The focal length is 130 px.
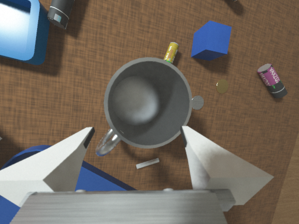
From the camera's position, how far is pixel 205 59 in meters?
0.209

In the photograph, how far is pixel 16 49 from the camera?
0.489ft

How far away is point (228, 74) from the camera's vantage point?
0.742 ft

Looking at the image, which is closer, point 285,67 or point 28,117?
point 28,117

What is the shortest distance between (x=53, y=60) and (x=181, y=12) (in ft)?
0.628

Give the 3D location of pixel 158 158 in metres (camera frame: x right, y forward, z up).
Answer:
(0.016, 0.214, -0.080)

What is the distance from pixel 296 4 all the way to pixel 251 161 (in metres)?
0.316

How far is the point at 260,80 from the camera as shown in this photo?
24.5cm

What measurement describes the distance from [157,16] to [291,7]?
268 mm

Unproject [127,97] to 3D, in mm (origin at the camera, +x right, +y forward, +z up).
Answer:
(-32, 185, 22)

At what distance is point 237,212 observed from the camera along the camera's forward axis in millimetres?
278

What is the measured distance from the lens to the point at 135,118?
0.627 feet

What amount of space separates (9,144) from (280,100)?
0.473m

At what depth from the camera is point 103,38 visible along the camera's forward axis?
172mm

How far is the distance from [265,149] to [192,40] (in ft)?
0.922

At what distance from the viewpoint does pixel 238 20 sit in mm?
217

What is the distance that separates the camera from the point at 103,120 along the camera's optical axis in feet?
0.605

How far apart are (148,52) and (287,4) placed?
0.285 meters

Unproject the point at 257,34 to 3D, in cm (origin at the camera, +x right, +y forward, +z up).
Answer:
(19.5, 23.0, 13.8)
